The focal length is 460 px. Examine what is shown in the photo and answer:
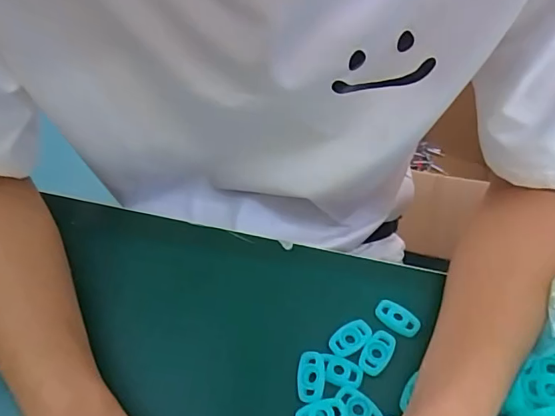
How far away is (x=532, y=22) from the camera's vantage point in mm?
253

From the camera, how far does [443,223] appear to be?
1.085m

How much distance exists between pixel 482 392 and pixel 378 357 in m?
0.087

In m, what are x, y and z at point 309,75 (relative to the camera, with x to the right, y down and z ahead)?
(0.019, -0.080, 0.279)

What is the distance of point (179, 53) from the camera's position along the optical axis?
0.286 m

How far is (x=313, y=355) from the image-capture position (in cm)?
31.1

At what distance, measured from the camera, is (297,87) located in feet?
0.943

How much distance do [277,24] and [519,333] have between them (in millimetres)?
227

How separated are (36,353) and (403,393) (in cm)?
22.7

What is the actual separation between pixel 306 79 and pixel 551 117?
159 millimetres

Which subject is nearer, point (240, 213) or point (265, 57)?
point (265, 57)

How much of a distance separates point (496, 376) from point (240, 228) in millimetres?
251

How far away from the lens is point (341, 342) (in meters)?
0.322

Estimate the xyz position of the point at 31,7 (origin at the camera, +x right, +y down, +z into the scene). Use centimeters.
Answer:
(-14.1, -11.5, 26.3)

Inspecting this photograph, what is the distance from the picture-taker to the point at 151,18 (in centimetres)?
26.4

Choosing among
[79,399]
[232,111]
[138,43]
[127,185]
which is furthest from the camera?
[127,185]

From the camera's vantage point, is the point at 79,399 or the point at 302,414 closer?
the point at 79,399

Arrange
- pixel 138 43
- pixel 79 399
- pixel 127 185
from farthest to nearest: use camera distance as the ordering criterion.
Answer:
pixel 127 185 > pixel 138 43 > pixel 79 399

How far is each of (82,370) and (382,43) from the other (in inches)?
10.33

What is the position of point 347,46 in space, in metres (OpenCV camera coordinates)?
(0.041, -0.093, 0.265)

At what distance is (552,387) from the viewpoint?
27.8cm

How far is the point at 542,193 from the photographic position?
0.330 meters

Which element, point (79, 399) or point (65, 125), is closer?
point (79, 399)
